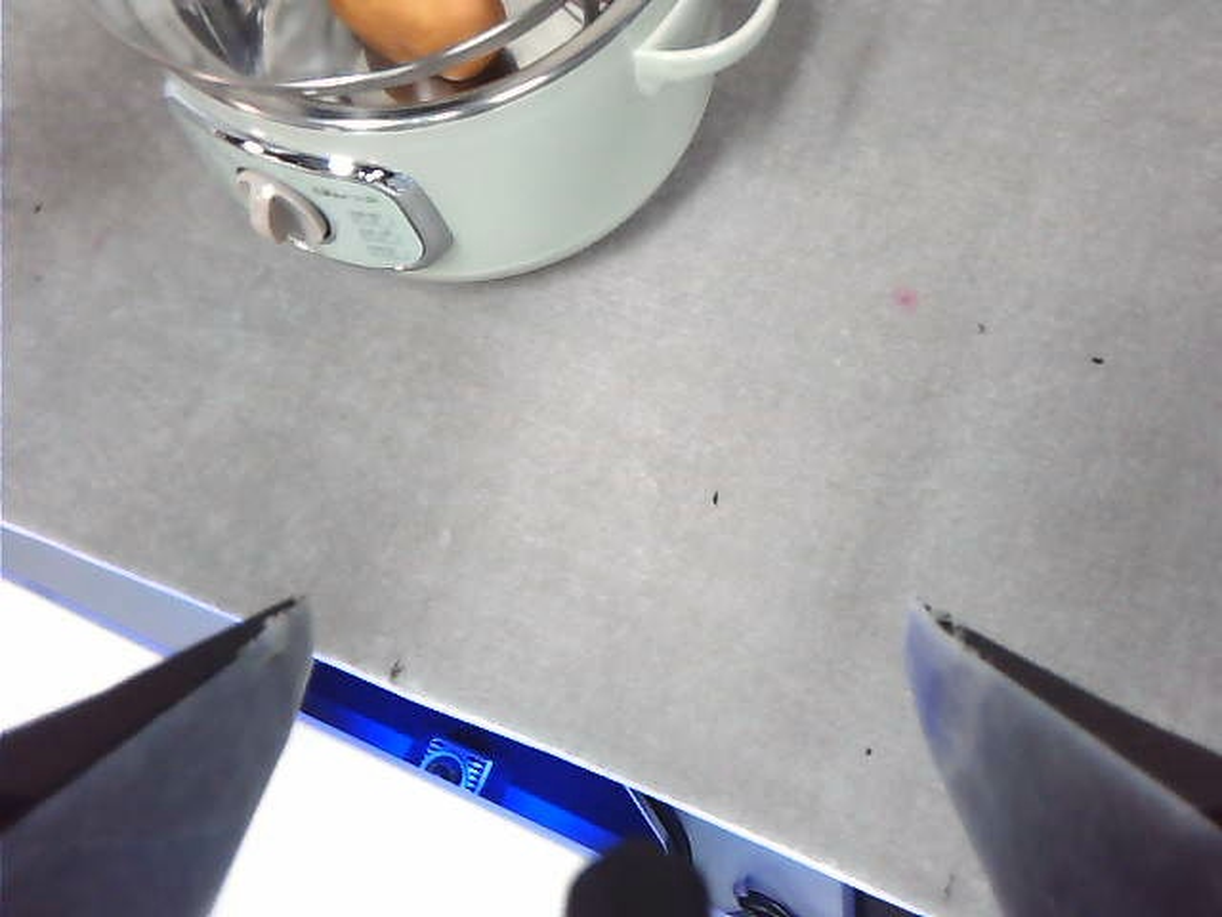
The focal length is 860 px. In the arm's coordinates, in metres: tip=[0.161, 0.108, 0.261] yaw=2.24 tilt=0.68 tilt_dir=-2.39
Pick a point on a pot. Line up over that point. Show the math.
Pot: at (518, 161)
Spot straight below the gripper: (658, 692)
Error right in the picture ≈ -0.050 m
Error up in the picture ≈ 0.191 m
Picture right, in the arm's axes = (cos(yaw), sin(yaw)) = (cos(2.24), sin(2.24)) = (-0.620, 0.784)
Picture up, in the arm's axes = (-sin(yaw), cos(yaw)) = (-0.784, -0.620)
Move = error right * picture right + error up * picture up = -0.050 * (-0.620, 0.784) + 0.191 * (-0.784, -0.620) = (-0.119, -0.158) m
Target = tip + move = (0.161, 0.108) + (-0.119, -0.158) = (0.042, -0.050) m
Distance to move = sqrt((-0.119)^2 + (-0.158)^2) = 0.198 m
Already lined up (within 0.02 m)? 0.198 >= 0.02, so no
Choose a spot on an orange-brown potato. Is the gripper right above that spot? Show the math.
Orange-brown potato: at (417, 29)
Spot straight below the gripper: (658, 692)
Error right in the picture ≈ -0.095 m
Error up in the picture ≈ 0.260 m
Picture right, in the arm's axes = (cos(yaw), sin(yaw)) = (cos(2.24), sin(2.24)) = (-0.620, 0.784)
Picture up, in the arm's axes = (-sin(yaw), cos(yaw)) = (-0.784, -0.620)
Move = error right * picture right + error up * picture up = -0.095 * (-0.620, 0.784) + 0.260 * (-0.784, -0.620) = (-0.145, -0.236) m
Target = tip + move = (0.161, 0.108) + (-0.145, -0.236) = (0.016, -0.128) m
Distance to move = sqrt((-0.145)^2 + (-0.236)^2) = 0.277 m
Lined up (within 0.02 m)? 0.277 >= 0.02, so no
